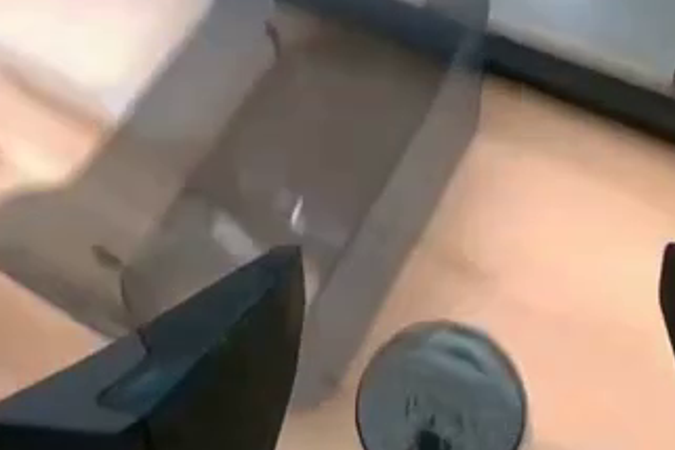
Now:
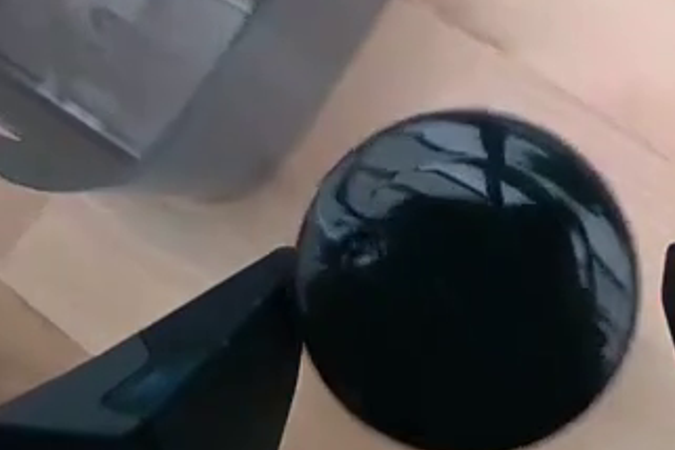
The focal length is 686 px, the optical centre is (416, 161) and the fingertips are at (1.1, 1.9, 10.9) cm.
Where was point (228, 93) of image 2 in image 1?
[309, 333]
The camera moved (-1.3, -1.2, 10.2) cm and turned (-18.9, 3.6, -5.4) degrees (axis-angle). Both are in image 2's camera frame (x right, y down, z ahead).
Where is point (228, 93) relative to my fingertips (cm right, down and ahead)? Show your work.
Same point in image 1: (309, 333)
Lens distortion: small, but there's too little parallax to triangulate reliably
Depth ≈ 20.1 cm
Right of the camera = (x - centre x) × depth / focal length = (228 - 416) × 20.1 / 686 = -5.5 cm
Down from the camera = (y - centre y) × depth / focal length = (93 - 161) × 20.1 / 686 = -2.0 cm
Offset = (right, down, depth) - fingertips = (-5.5, -2.0, 20.1) - (1.1, 1.9, 10.9) = (-6.6, -3.9, 9.2) cm
Is that point where the fingertips would close? no
